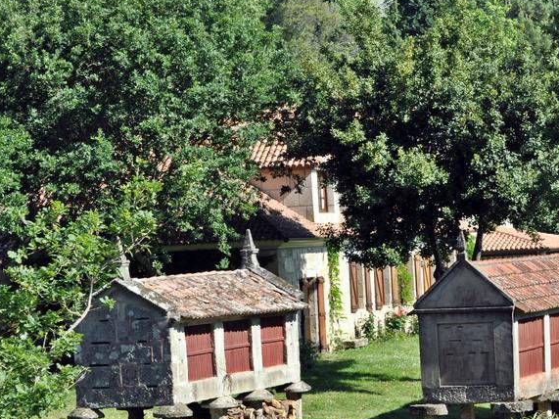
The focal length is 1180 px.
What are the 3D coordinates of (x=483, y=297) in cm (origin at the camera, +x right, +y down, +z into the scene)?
(405, 174, 2331)

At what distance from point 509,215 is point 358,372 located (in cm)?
711

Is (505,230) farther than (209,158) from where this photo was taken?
Yes

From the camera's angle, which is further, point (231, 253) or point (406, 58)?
point (231, 253)

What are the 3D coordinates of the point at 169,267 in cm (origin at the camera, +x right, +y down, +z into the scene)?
(-356, 190, 3873)

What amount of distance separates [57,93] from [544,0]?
64.1ft

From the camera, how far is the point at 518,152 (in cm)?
3134

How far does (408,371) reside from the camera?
3542 cm

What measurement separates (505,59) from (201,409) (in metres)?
13.4

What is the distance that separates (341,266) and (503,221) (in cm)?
1054

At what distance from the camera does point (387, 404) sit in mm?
30274

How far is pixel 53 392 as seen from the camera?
977cm

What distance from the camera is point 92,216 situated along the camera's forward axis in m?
10.4

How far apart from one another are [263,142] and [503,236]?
51.1 ft

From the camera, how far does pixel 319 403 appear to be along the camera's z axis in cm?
3057

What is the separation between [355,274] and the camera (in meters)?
42.6

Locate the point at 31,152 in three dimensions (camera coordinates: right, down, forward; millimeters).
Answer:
(-6730, -1553, 32734)

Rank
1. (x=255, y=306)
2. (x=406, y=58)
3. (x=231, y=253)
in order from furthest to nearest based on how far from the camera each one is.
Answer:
(x=231, y=253) → (x=406, y=58) → (x=255, y=306)

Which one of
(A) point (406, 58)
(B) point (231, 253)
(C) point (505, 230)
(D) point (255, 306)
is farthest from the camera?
(C) point (505, 230)

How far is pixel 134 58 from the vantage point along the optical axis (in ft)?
111

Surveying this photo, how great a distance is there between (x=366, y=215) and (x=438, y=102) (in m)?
3.70

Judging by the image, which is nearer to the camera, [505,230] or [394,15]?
[394,15]

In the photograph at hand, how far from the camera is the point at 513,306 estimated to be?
22.9 m
